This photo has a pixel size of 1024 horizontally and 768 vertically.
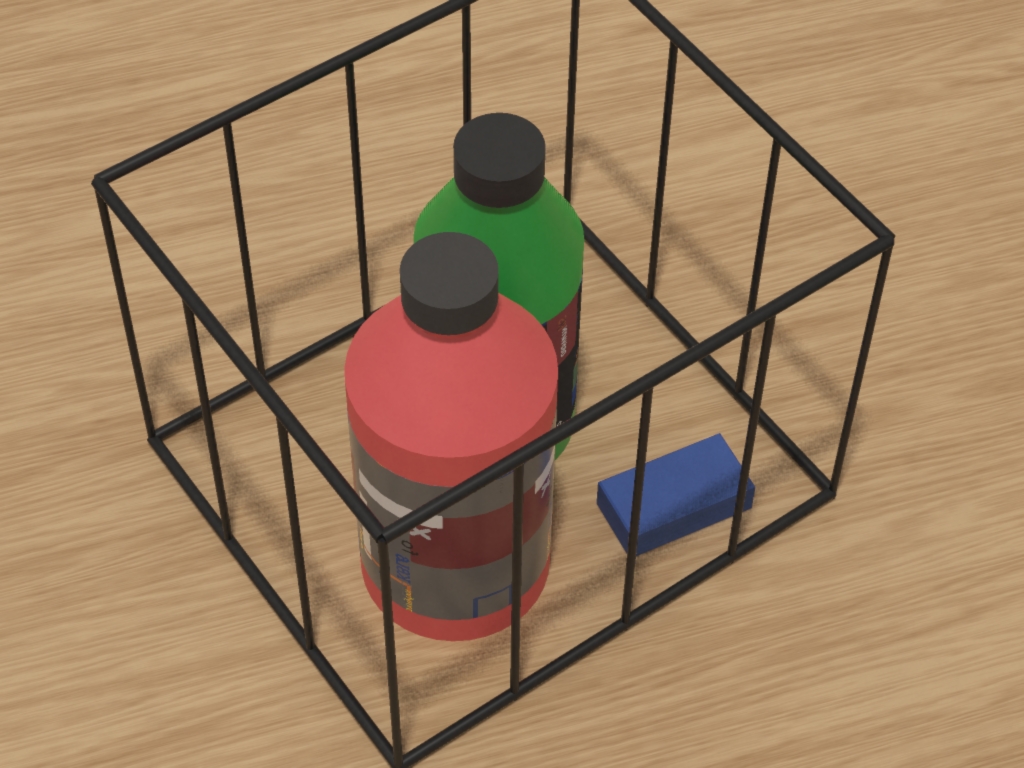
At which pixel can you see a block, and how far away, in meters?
(676, 494), 0.804 meters

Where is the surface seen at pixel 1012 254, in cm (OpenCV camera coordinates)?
(20.1, -5.2, 89.2)

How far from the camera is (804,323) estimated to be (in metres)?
0.87

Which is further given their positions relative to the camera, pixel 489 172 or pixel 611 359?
pixel 611 359

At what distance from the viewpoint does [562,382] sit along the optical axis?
794 millimetres

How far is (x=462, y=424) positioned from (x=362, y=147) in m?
0.26

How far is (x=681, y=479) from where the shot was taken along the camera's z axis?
808 millimetres

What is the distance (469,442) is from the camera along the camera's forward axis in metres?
0.69

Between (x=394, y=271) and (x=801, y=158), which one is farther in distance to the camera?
(x=394, y=271)

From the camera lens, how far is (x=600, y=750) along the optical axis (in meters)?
0.76

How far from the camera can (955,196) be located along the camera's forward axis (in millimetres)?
910

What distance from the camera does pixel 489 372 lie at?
68.5cm

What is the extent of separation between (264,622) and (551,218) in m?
0.18

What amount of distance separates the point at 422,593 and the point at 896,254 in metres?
0.26

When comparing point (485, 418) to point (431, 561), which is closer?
point (485, 418)

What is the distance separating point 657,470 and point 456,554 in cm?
10.4

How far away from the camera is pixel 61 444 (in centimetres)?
83.3

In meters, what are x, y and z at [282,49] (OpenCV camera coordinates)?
(-0.099, -0.144, 0.956)
